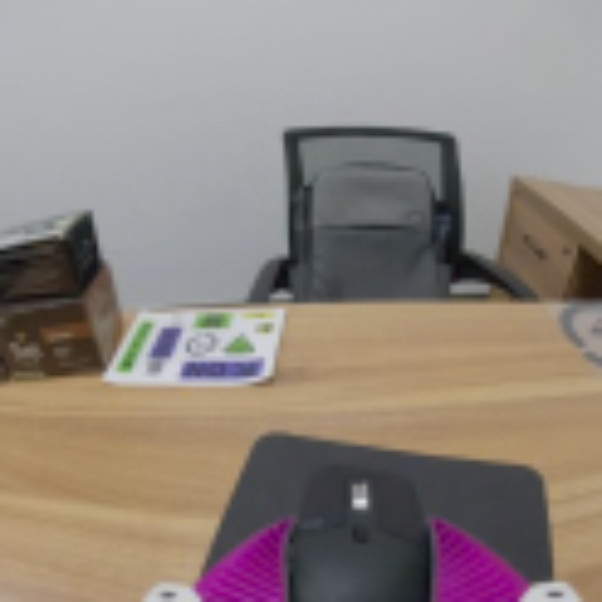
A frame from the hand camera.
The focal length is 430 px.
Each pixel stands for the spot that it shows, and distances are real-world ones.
The vector from point (100, 139) to point (511, 110) has a length of 1.6 meters.
Measured from the camera, the farther of point (159, 359) and point (168, 105) is point (168, 105).
The direct distance between point (168, 105) and point (159, 159) works out to 0.2 meters.
From the lens, point (511, 110) is about 1.4 meters away.
